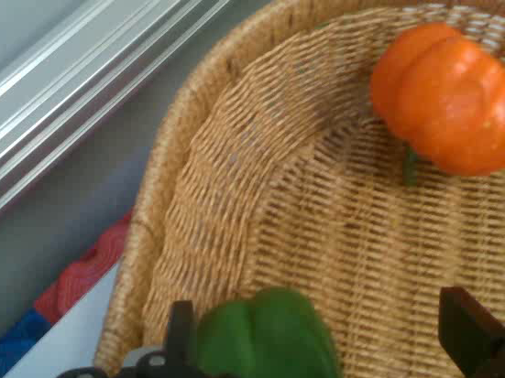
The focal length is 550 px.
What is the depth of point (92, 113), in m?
0.47
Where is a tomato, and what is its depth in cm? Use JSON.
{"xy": [445, 96], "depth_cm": 24.7}
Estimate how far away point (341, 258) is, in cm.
29.0
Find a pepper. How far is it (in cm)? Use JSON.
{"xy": [277, 343], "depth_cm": 22.0}
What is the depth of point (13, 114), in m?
0.44
